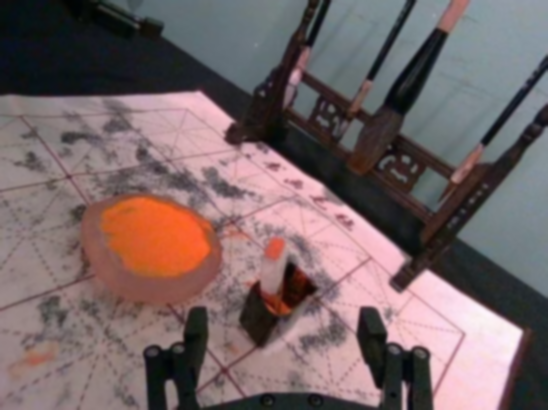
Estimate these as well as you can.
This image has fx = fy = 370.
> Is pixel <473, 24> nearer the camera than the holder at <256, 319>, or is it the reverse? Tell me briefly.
Looks like the holder at <256, 319>.
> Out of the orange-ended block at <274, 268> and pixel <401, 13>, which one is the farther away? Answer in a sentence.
Pixel <401, 13>, it's more distant.
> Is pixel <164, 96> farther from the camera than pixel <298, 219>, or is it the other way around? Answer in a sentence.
Pixel <164, 96> is the farther one.
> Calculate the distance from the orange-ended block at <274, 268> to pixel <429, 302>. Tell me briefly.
Close to 0.205 m.
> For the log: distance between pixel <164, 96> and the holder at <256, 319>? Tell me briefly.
Best guess: 0.360 m.
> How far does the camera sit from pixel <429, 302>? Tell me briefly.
Around 0.337 m.
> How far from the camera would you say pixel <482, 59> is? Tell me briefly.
About 0.409 m from the camera.
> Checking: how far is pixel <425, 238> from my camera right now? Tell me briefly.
Maybe 0.351 m.
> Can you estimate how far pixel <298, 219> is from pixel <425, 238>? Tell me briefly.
0.121 m or so.
